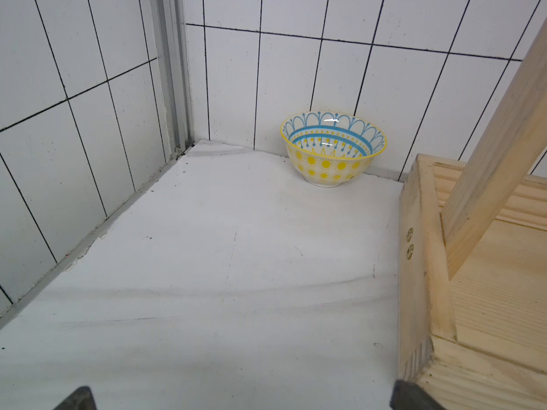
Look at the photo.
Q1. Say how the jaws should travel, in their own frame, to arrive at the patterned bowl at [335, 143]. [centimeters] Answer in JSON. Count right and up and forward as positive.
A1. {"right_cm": 12.0, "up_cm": 0.7, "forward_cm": 31.1}

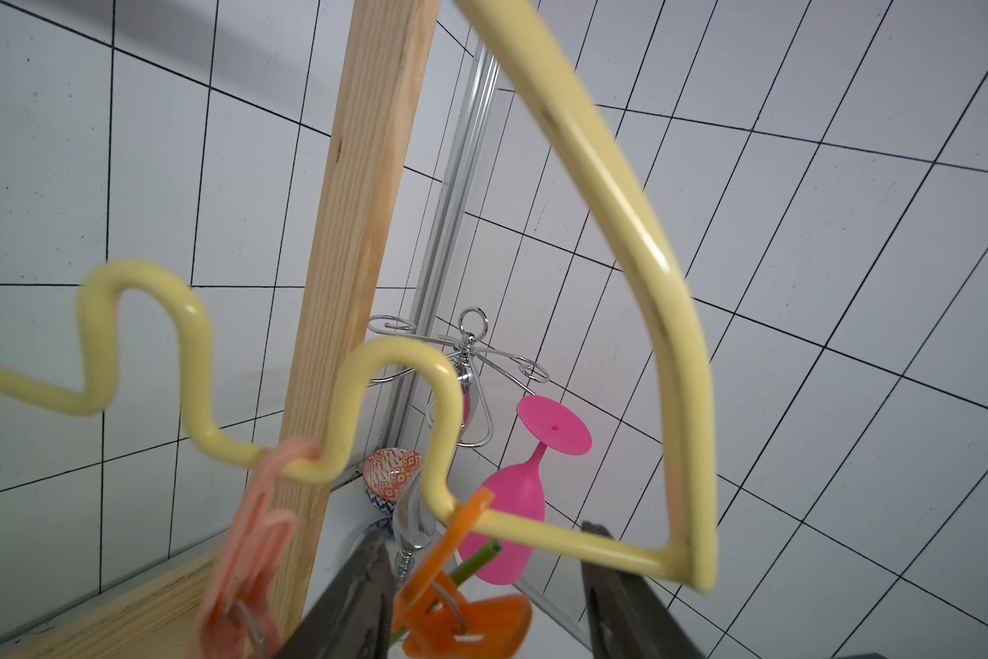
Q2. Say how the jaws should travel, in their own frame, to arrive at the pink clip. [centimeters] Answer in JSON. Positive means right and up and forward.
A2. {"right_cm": -6.4, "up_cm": -1.8, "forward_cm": -0.7}

